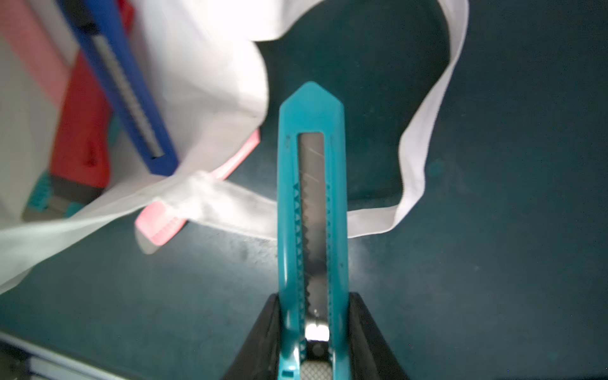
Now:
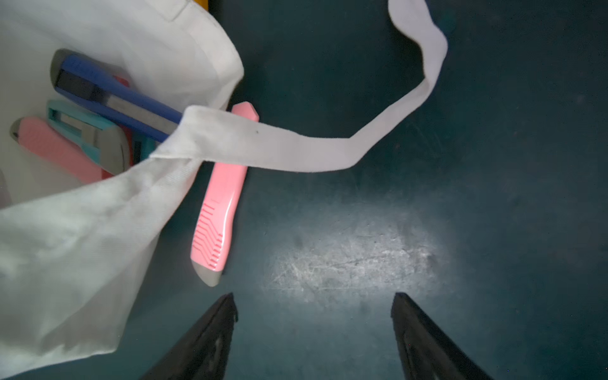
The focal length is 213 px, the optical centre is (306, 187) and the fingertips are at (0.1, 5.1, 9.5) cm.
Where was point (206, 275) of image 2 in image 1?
[145, 245]
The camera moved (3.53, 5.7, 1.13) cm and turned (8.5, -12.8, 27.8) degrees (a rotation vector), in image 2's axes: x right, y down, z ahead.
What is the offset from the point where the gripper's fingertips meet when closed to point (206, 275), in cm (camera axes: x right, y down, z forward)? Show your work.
In image 1: (145, 245)
Lens distortion: small
With the camera's turn undone = (145, 245) rotated by (-8.5, 12.8, -27.8) degrees = (248, 327)
Disparity in y = 327 - 275 = 52 px
Pixels from centre = 327 - 187 = 140 px
Depth = (focal length · move down - pixels from centre · move ahead) / disparity = (213 · 5.7 - 140 · 1.13) / 52 = (1214.1 - 158.2) / 52 = 1055.9 / 52 = 20.3 cm
Right of the camera ≈ -9.4 cm
Down from the camera ≈ 7.8 cm
Offset = (right, down, depth) - fingertips = (-9.4, 7.8, 20.3) - (0.1, 5.1, 9.5) = (-9.5, 2.7, 10.8) cm
Between the fingers? no
